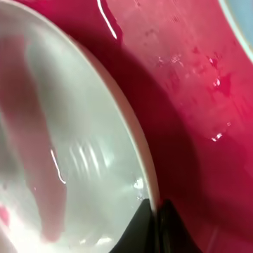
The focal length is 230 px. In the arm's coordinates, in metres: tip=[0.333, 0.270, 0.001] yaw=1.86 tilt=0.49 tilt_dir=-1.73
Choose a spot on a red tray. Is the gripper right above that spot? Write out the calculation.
Red tray: at (216, 134)
Spot straight below the gripper: (165, 198)
Error right in the image: about 0.021 m
Error up in the image: about 0.032 m
Image right, in the arm's axes = (cos(yaw), sin(yaw)) = (cos(1.86), sin(1.86)) = (-0.285, 0.958)
Image up, in the arm's axes = (-sin(yaw), cos(yaw)) = (-0.958, -0.285)
Move = error right * image right + error up * image up = 0.021 * (-0.285, 0.958) + 0.032 * (-0.958, -0.285) = (-0.037, 0.011) m
Target = tip + move = (0.333, 0.270) + (-0.037, 0.011) = (0.296, 0.281) m
Distance to move = sqrt((-0.037)^2 + 0.011^2) = 0.039 m
Lined up (within 0.02 m)? 0.039 >= 0.02, so no
